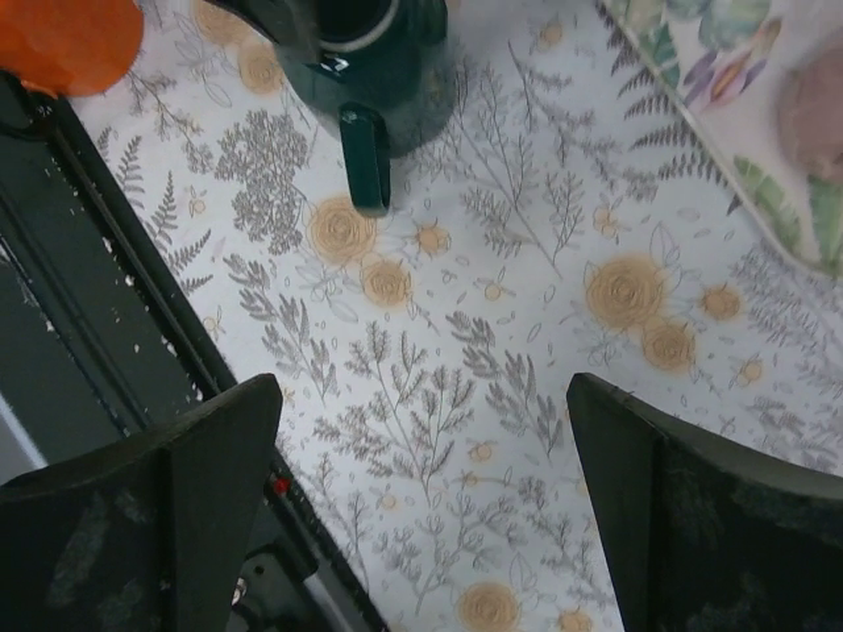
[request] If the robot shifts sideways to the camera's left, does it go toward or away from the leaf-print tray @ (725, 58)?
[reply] away from
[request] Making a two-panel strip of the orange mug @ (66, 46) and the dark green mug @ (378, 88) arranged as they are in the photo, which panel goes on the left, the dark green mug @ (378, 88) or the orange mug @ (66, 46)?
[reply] the orange mug
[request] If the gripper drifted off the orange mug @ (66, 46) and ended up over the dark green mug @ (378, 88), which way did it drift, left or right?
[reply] right
